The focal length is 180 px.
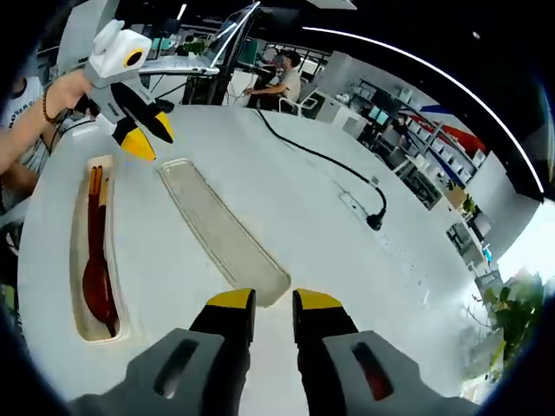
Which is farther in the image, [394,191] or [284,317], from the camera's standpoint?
[394,191]

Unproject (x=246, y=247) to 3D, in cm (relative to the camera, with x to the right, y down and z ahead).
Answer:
(-3.2, 4.5, 20.0)

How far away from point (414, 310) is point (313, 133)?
60.4 cm

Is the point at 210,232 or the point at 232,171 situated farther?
the point at 232,171

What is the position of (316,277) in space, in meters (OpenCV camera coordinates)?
(0.049, 0.084, 0.204)

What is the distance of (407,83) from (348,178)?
188.82 inches

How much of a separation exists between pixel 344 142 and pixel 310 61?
5.301 metres

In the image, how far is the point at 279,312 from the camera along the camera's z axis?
0.160 meters

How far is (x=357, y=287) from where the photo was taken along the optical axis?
0.213 metres

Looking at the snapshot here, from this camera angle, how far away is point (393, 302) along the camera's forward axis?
0.210 m

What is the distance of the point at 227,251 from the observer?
18.7 cm

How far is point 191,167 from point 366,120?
12.811 feet

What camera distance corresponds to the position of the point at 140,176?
0.679ft

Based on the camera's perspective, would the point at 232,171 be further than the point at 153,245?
Yes

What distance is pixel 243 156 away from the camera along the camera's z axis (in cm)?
33.2

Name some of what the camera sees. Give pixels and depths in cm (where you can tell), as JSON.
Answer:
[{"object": "long flat beige lid", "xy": [222, 232], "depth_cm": 20.1}, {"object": "black cable", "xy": [323, 156]}, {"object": "white round table", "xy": [286, 186], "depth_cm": 31.1}, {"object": "dark red-brown wooden spoon", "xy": [97, 276]}]

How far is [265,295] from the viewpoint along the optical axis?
16.7 centimetres

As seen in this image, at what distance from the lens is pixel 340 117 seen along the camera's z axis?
9.006 ft
